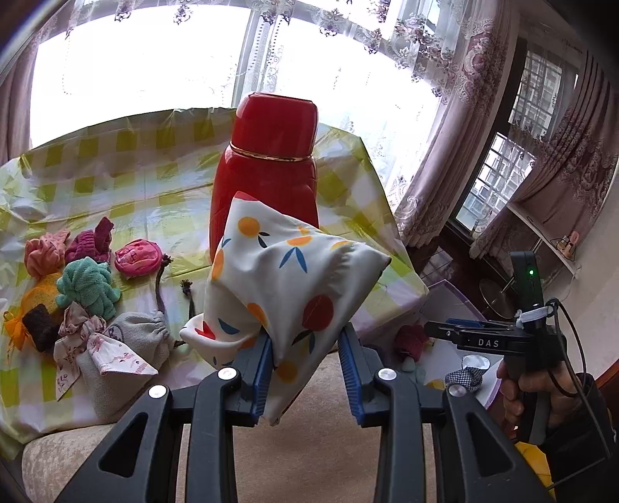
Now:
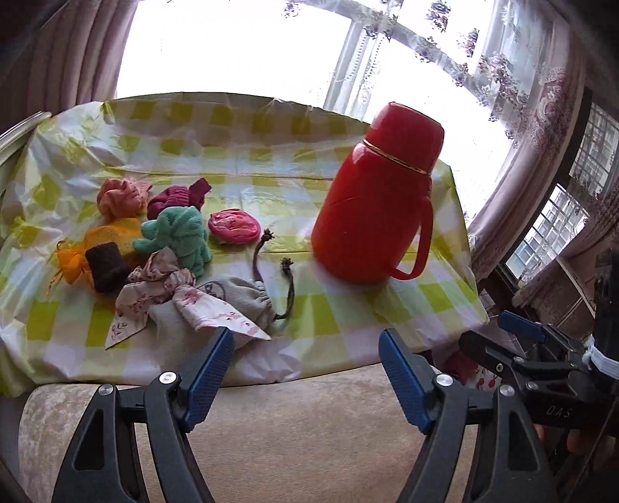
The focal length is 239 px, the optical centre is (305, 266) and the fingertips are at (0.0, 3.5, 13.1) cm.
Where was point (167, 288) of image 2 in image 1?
[83, 338]
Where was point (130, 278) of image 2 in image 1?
[59, 333]
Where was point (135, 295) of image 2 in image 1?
[64, 349]
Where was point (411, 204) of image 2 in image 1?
[287, 196]
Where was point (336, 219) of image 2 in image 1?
[218, 230]
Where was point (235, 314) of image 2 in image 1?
[128, 354]
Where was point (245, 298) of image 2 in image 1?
[140, 335]
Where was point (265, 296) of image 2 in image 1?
[161, 326]
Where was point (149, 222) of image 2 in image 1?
[60, 279]
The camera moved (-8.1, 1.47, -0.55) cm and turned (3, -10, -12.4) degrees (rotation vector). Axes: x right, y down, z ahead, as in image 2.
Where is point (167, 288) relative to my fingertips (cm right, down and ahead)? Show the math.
In image 1: (83, 338)
Lens distortion: too large to triangulate
Depth by eye: about 19.7 cm
Right of the camera: about -12.9 cm
Down from the camera: about 2.1 cm
From the fingertips = (right, down, depth) - fingertips = (-12.9, 2.1, 19.7) - (0.0, 3.5, 13.1) = (-12.9, -1.4, 6.6) cm
Would the fingertips close on that exact spot? no
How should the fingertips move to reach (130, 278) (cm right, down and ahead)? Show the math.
In image 1: (59, 333)
Lens distortion: too large to triangulate
Depth by eye: about 20.9 cm
Right of the camera: about -19.1 cm
Down from the camera: about 1.3 cm
From the fingertips = (right, down, depth) - fingertips = (-19.1, 1.3, 20.9) - (0.0, 3.5, 13.1) = (-19.1, -2.2, 7.8) cm
Would the fingertips close on that exact spot? no
